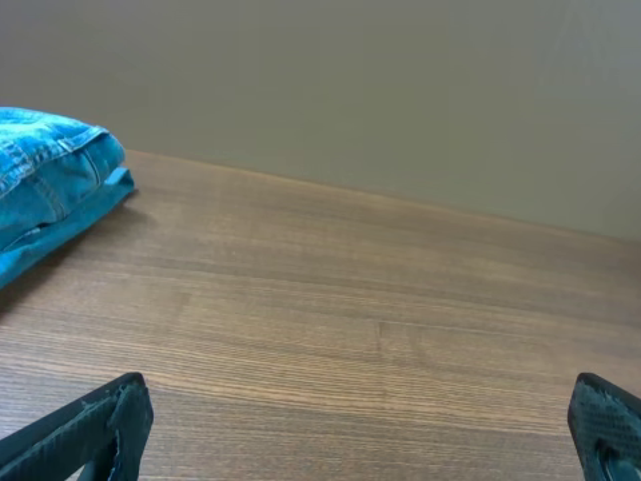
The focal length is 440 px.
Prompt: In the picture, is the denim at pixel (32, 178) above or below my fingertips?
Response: Above

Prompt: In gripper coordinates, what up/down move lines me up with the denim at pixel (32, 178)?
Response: Down by 30 millimetres

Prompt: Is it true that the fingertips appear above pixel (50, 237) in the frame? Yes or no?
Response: No

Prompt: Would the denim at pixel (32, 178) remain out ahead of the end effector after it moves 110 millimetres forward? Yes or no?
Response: Yes

